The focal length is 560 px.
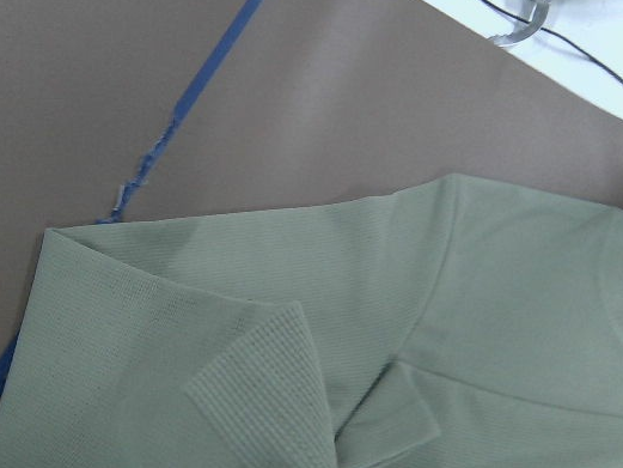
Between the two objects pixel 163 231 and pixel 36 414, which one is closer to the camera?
pixel 36 414

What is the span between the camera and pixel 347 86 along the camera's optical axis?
1.389 ft

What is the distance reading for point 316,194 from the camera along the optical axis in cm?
39.4

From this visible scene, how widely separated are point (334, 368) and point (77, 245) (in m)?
0.18

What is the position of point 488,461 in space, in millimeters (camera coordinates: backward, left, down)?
(-373, -117, 150)

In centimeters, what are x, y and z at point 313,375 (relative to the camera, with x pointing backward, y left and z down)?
(-19.6, -0.1, 5.0)

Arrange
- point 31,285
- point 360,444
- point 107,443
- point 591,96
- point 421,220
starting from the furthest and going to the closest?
1. point 591,96
2. point 421,220
3. point 360,444
4. point 31,285
5. point 107,443

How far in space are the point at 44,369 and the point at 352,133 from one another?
0.850 ft

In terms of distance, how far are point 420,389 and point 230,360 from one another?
211 mm

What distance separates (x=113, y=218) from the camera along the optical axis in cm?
35.2

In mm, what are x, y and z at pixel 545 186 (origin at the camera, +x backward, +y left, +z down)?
(-447, -184, -38)

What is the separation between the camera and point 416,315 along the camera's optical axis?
39.0 cm

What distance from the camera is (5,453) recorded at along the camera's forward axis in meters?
0.30

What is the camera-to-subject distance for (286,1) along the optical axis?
0.43 m

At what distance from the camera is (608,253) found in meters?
0.45

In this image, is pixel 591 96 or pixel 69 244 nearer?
pixel 69 244

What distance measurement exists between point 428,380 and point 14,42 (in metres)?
0.36

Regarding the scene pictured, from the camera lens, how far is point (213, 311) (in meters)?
0.32

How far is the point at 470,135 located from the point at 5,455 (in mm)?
382

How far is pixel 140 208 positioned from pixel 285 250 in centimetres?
9.9

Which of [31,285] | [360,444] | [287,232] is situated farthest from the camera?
[287,232]

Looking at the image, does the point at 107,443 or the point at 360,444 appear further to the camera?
the point at 360,444

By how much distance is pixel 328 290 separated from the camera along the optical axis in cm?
37.7
